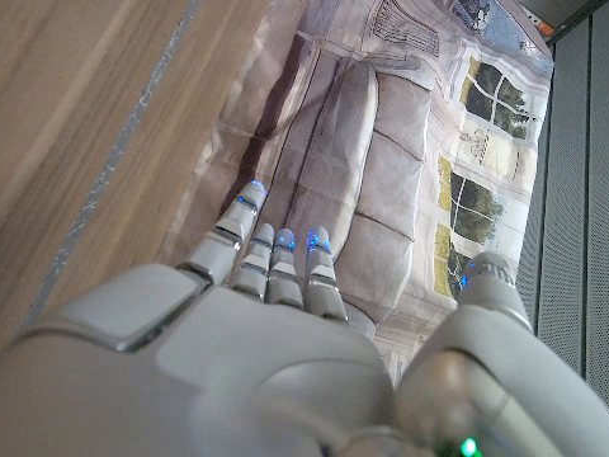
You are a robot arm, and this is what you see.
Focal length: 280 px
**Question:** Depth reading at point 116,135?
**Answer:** 25.8 cm

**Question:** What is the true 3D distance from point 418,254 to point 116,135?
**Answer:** 52.6 cm

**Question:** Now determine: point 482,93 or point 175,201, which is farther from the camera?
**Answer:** point 482,93

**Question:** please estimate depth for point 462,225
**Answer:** 72.4 cm

